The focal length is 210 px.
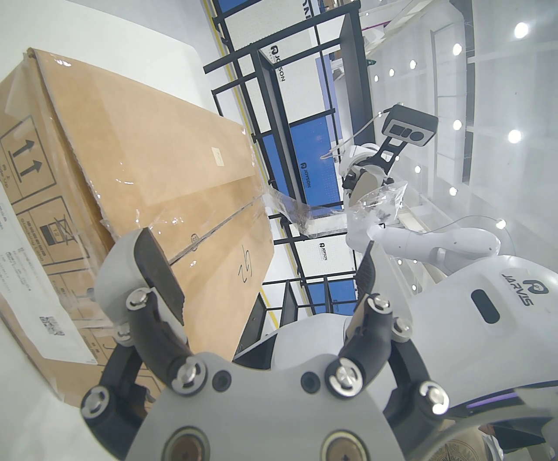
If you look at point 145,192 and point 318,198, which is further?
point 318,198

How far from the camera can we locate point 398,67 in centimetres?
399.3

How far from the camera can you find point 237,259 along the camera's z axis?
23.7 centimetres

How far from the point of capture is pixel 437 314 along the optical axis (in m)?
0.375

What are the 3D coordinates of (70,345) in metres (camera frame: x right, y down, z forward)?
(-0.137, 0.077, 0.135)

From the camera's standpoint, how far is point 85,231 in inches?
3.84

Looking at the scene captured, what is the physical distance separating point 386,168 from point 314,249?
3074 mm

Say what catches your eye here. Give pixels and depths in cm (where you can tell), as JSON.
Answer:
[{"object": "tape", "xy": [301, 218]}, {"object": "box", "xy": [143, 149], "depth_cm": 12.5}]

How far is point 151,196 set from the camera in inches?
4.94

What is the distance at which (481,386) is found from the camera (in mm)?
282

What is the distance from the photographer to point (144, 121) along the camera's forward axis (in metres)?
0.130

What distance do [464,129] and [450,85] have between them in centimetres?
92.4

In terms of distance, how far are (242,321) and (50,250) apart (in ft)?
0.592

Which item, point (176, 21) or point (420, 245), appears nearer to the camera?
point (420, 245)

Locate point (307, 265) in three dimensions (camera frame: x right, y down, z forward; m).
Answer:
(0.691, 0.530, 3.530)

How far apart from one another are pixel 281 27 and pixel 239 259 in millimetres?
3019

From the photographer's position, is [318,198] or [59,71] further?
[318,198]

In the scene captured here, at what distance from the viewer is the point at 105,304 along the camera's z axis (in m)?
0.081
